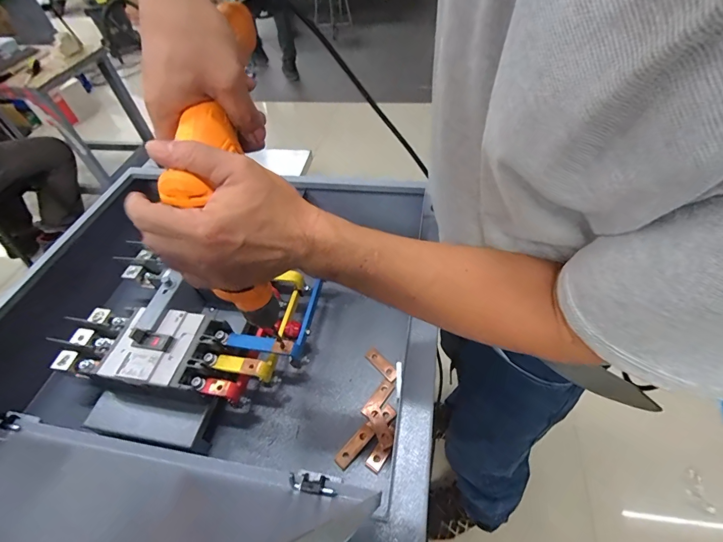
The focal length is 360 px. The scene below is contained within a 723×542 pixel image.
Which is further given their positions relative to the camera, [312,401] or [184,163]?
[312,401]

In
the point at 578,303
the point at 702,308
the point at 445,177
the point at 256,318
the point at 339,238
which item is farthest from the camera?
the point at 256,318

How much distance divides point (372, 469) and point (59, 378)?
0.521 meters

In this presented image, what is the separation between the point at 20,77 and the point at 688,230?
2015mm

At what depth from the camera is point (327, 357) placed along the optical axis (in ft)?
1.887

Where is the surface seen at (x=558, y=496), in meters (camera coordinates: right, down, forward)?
(0.598, 0.684, 1.089)

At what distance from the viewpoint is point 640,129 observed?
14.5cm

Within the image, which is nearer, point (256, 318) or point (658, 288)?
point (658, 288)

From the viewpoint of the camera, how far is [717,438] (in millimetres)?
1046

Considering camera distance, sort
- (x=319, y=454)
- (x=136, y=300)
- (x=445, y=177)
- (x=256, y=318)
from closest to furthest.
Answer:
(x=445, y=177) < (x=256, y=318) < (x=319, y=454) < (x=136, y=300)

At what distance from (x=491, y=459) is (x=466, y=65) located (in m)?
0.551

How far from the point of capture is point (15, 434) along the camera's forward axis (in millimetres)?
419

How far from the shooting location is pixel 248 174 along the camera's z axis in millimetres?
255

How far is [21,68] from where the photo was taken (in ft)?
4.654

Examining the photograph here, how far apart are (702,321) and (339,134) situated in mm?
2266

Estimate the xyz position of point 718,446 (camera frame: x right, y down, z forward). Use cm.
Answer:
(102.7, 50.7, 103.3)

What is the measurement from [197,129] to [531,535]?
1.338 meters

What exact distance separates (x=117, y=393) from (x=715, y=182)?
65.2 cm

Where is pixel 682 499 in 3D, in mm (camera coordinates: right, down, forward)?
(867, 619, 970)

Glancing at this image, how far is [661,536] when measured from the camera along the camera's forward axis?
92.6 centimetres

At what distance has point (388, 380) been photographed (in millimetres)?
535

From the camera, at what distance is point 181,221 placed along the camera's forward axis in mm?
244

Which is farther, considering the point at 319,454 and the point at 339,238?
the point at 319,454
